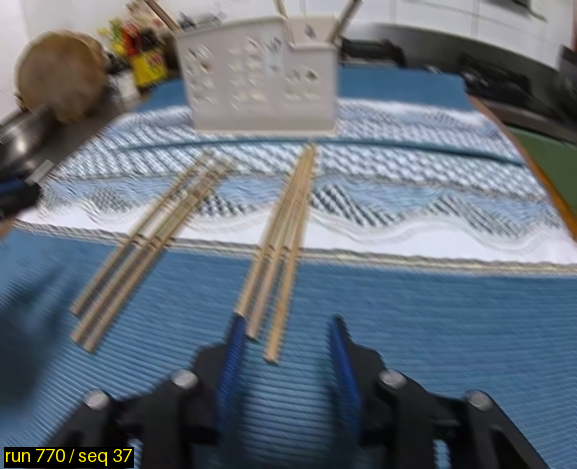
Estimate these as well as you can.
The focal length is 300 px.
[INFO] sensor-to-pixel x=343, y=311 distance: 17.6 centimetres
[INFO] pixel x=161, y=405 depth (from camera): 6.2 centimetres
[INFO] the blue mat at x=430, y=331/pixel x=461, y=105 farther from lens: Pixel x=461, y=105
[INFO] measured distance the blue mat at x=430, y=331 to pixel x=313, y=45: 28.0 centimetres
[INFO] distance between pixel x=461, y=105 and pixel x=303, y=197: 38.7 centimetres
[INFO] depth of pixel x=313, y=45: 26.2 centimetres
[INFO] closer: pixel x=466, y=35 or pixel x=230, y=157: Pixel x=230, y=157
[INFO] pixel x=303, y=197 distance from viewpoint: 25.2 centimetres
